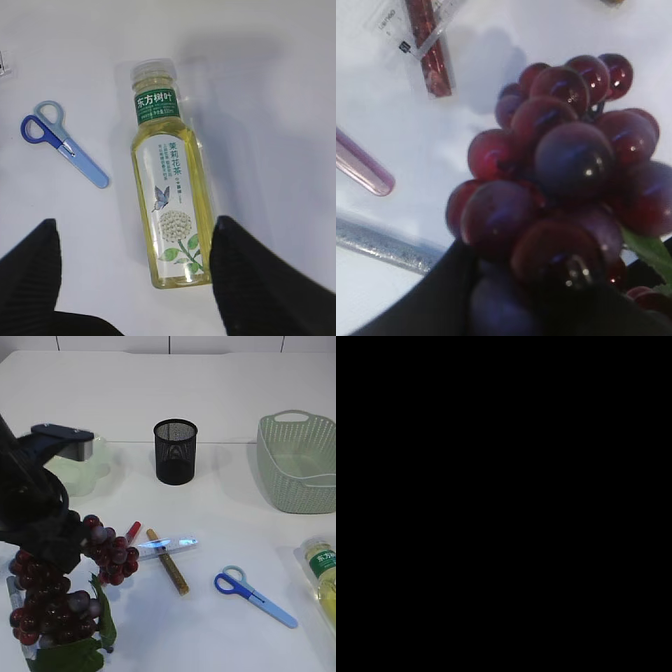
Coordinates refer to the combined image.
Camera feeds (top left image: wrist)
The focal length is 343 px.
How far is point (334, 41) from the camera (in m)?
0.333
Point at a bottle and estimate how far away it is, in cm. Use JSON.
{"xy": [170, 198], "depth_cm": 28.6}
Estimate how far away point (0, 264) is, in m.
0.087
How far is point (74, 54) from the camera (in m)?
0.393
